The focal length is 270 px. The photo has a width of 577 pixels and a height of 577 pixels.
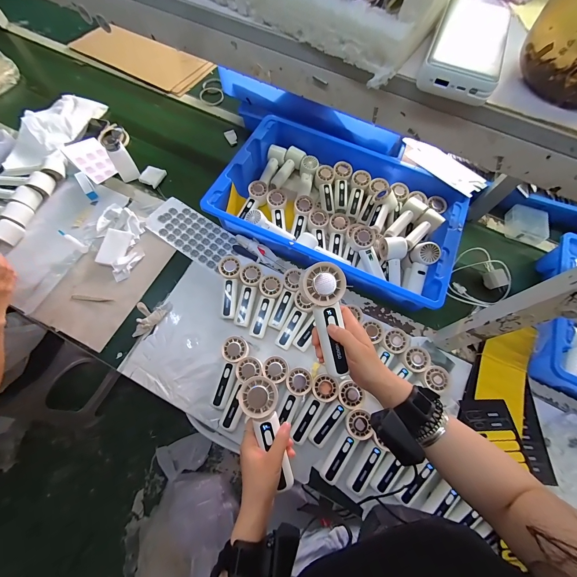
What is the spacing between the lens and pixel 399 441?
13.00 inches

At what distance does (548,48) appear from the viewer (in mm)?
258

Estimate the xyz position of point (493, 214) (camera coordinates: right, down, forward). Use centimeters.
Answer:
(65.7, -23.7, 87.1)

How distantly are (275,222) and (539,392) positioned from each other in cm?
81.3

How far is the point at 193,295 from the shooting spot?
0.710 meters

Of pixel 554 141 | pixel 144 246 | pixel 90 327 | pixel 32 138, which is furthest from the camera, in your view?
pixel 32 138

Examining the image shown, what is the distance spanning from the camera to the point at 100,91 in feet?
3.686

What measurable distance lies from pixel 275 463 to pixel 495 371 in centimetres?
59.1

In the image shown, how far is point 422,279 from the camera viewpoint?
27.07 inches

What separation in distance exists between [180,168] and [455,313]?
3.158 ft

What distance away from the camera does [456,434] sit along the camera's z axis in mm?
367

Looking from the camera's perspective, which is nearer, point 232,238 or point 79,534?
point 232,238

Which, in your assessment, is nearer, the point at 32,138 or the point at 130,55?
the point at 32,138

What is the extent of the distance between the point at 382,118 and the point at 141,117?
1.077m

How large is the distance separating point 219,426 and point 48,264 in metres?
0.668

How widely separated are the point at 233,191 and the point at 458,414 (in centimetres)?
80.5

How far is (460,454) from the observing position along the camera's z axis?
1.175 ft

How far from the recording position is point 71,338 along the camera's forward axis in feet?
2.212

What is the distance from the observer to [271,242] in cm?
74.6

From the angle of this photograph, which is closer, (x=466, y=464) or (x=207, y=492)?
(x=466, y=464)

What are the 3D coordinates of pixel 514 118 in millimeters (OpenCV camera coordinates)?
(227, -171, 273)

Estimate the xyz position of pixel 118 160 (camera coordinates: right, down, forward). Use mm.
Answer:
(-520, -392, 830)

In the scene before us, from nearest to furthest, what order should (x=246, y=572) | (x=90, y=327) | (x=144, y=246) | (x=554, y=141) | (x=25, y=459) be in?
(x=554, y=141), (x=246, y=572), (x=90, y=327), (x=144, y=246), (x=25, y=459)
